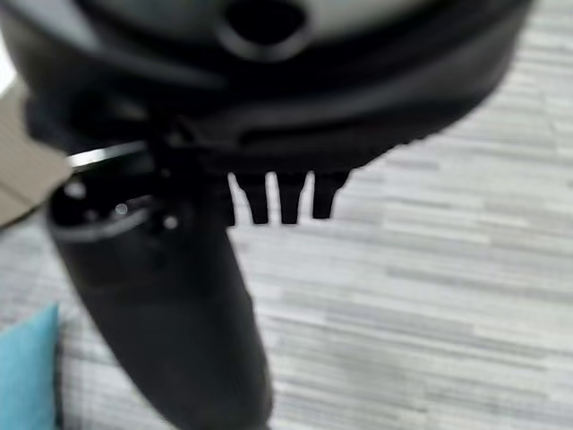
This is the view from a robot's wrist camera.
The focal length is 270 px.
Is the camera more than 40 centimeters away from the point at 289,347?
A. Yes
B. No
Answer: A.
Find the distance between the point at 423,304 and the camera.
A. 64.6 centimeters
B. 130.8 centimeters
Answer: A.
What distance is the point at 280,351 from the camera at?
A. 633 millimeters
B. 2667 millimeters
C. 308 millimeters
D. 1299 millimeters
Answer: A.
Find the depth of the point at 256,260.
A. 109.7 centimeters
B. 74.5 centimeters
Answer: B.
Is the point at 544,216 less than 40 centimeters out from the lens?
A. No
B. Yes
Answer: A.
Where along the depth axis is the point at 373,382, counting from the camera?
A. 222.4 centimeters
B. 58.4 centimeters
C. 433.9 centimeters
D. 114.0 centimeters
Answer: B.
